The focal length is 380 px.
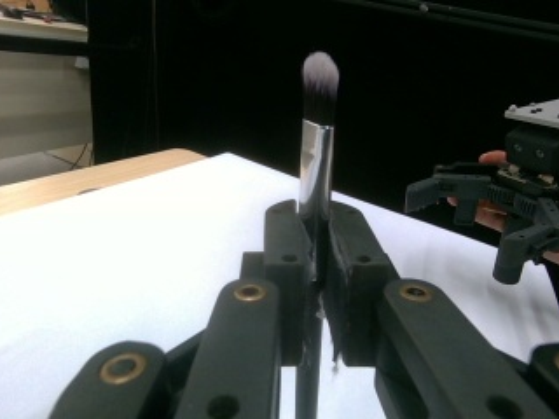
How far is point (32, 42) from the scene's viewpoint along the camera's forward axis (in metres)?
1.02

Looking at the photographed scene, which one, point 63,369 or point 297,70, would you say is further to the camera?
point 297,70

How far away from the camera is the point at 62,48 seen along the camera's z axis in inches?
43.40

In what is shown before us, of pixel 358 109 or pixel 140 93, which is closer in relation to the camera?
pixel 358 109

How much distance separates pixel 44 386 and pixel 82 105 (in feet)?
5.93

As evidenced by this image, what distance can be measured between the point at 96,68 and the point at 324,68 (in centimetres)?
137.7

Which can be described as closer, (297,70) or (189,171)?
(189,171)

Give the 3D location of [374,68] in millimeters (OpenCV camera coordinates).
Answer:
(282, -417, 1124)

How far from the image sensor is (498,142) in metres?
1.01

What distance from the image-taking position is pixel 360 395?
0.25 m

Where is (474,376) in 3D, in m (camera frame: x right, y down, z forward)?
(0.026, 0.023, 0.051)

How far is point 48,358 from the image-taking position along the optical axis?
0.22 meters

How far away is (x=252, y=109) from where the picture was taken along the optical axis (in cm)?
138.6

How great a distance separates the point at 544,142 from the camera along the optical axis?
0.968 ft

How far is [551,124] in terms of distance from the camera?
0.29m

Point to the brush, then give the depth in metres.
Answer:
[317,149], 0.088 metres

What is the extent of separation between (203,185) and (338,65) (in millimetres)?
842

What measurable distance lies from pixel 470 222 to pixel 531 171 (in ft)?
0.23
